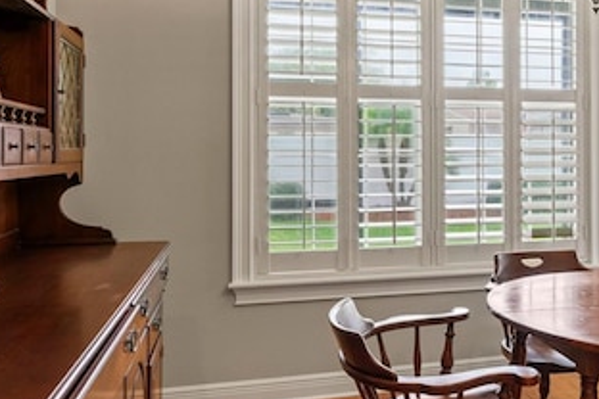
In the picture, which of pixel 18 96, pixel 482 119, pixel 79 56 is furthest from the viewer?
pixel 482 119

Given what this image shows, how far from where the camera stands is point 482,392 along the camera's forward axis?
1991 millimetres

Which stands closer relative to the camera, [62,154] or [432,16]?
[62,154]

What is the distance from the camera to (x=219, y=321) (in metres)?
3.08

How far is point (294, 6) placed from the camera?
3.00 metres

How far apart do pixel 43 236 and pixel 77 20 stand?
103 cm

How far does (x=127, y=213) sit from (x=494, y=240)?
185 centimetres

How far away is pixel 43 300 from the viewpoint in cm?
166

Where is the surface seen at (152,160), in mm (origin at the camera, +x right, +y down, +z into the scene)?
(-664, -192, 3006)

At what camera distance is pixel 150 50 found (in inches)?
117

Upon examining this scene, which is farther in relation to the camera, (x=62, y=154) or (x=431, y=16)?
(x=431, y=16)

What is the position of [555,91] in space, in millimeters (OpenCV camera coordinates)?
(1441, -609, 3194)

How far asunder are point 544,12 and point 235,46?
66.6 inches

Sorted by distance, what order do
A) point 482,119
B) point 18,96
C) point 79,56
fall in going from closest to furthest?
1. point 18,96
2. point 79,56
3. point 482,119

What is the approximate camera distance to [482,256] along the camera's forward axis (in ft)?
10.5

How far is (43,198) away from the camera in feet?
8.50

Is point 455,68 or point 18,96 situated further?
point 455,68

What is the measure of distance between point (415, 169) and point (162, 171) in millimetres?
1241

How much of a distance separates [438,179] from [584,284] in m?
1.13

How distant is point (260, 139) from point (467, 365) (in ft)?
5.33

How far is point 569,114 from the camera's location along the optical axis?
3218mm

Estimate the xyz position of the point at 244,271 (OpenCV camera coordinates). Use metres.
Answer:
(-0.24, 0.34, 3.05)

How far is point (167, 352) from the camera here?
122 inches
